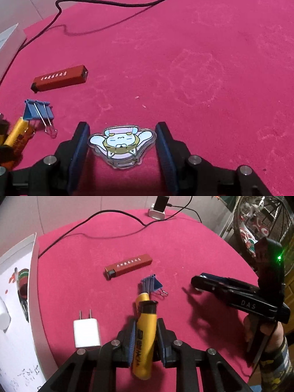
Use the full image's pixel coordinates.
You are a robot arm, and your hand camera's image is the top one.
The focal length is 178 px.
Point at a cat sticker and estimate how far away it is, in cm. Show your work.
Location: (122, 142)
Opposite edges: (90, 147), (151, 147)
Apparent span = 151 − 90 = 61 px
Physical span ≈ 4.0 cm
Depth = focal length × physical span / apparent span = 178 × 4.0 / 61 = 11.7 cm
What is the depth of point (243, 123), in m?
0.105
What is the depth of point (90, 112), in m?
0.163
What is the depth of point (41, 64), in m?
0.259
